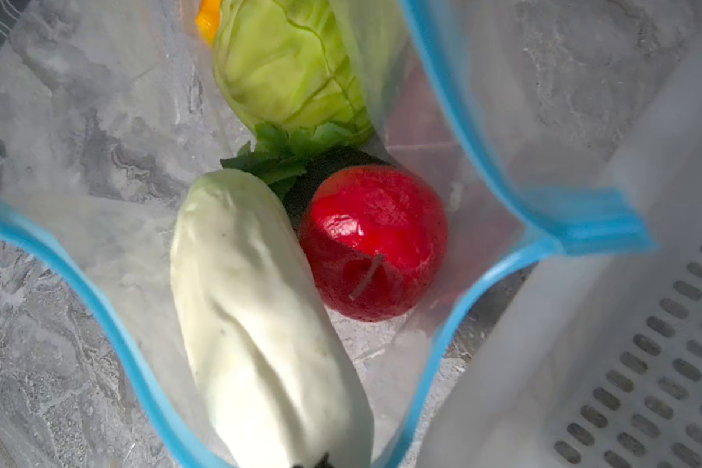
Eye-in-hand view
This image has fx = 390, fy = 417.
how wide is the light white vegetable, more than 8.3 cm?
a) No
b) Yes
a

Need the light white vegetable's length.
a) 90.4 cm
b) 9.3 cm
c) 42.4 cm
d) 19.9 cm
b

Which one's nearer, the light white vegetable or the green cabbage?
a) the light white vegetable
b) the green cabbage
a

